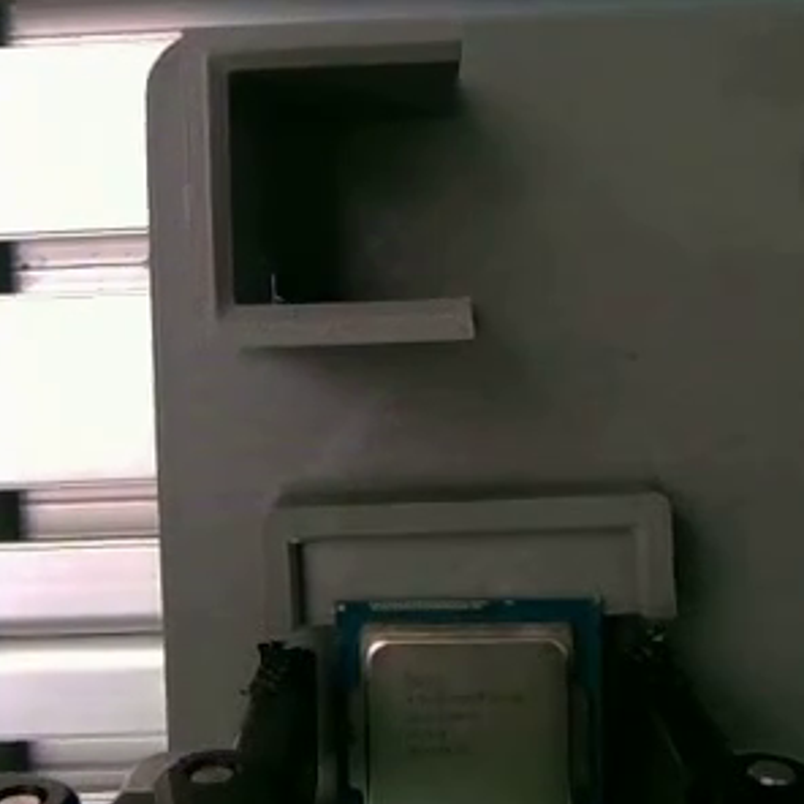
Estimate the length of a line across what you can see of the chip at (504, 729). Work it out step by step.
Physical size ≈ 3.4 cm
Opposite edges: (349, 729), (590, 729)
Apparent size = 590 - 349 = 241 px
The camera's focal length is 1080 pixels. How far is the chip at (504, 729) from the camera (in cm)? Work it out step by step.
Depth = focal length · physical size / apparent size = 1080 · 3.4 / 241 = 15.2 cm
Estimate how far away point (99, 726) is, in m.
0.17
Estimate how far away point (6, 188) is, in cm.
17.4
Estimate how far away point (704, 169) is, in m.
0.16
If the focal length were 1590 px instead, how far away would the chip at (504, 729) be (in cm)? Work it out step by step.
Depth = focal length · physical size / apparent size = 1590 · 3.4 / 241 = 22.4 cm
